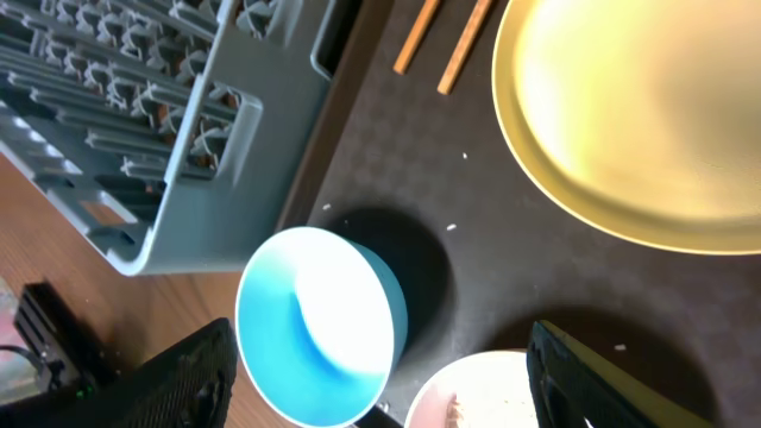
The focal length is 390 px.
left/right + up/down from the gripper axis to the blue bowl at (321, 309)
left 41 mm, down 109 mm
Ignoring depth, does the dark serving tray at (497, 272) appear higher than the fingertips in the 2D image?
yes
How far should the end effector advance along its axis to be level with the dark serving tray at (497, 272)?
around 118 mm
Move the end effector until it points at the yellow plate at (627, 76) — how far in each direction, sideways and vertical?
right 127 mm, up 53 mm
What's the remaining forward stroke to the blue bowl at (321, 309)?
around 153 mm
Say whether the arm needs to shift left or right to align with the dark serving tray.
right
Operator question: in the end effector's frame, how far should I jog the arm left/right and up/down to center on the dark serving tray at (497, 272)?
right 69 mm, down 54 mm
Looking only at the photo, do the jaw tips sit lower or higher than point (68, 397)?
higher
